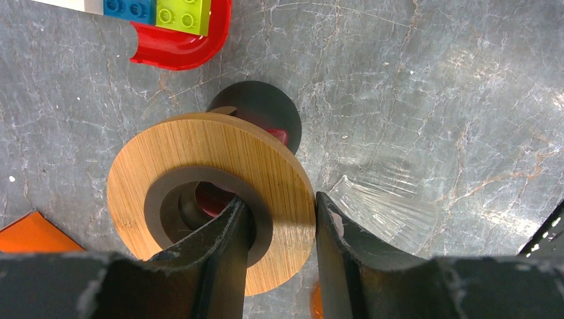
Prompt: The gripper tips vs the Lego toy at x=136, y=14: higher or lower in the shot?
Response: In the shot, the gripper tips appear lower than the Lego toy at x=136, y=14.

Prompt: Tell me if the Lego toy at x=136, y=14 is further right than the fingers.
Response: no

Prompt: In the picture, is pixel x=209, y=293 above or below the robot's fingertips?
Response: In the picture, pixel x=209, y=293 is below the robot's fingertips.

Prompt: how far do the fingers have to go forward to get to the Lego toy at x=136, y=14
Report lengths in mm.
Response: That'd be 122 mm.

